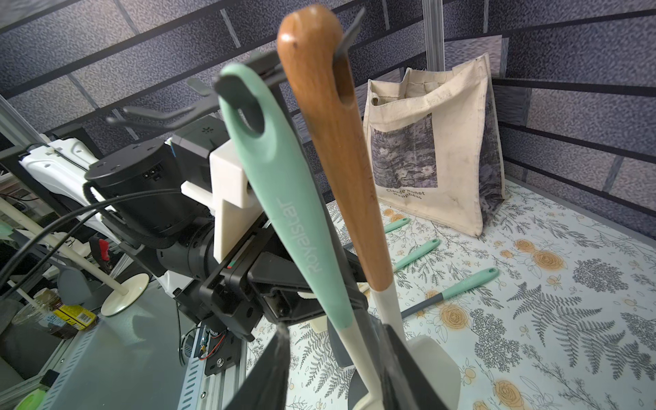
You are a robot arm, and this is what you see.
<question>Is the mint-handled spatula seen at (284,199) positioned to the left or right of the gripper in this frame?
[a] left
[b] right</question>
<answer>[a]</answer>
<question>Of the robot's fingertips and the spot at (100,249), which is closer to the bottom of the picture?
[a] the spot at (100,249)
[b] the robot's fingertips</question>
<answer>[b]</answer>
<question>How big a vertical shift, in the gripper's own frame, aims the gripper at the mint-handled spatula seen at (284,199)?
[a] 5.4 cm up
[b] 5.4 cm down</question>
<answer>[a]</answer>
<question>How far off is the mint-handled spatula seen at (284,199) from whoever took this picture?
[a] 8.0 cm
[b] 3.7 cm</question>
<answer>[a]</answer>
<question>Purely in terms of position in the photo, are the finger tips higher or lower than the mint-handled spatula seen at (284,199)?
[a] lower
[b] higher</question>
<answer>[a]</answer>
